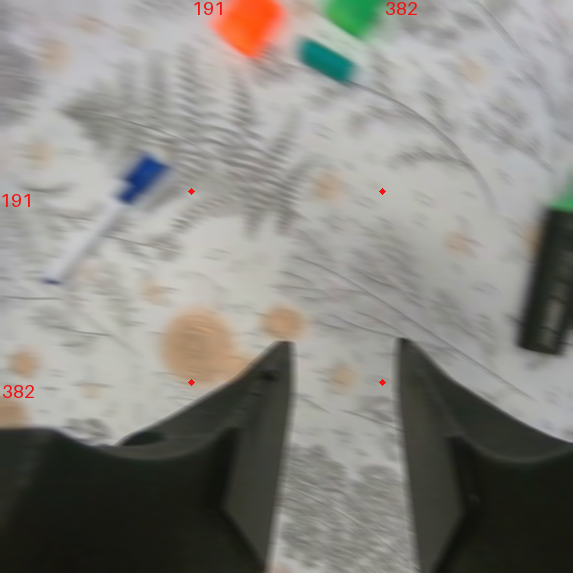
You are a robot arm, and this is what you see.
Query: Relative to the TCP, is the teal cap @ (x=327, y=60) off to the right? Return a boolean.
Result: False
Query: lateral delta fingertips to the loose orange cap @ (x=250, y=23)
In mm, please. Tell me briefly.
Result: Around 52 millimeters to the left.
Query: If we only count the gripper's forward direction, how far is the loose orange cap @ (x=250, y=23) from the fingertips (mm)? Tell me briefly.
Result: Roughly 187 millimeters.
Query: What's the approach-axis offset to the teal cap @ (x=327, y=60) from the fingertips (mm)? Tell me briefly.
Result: Estimated 170 millimeters.
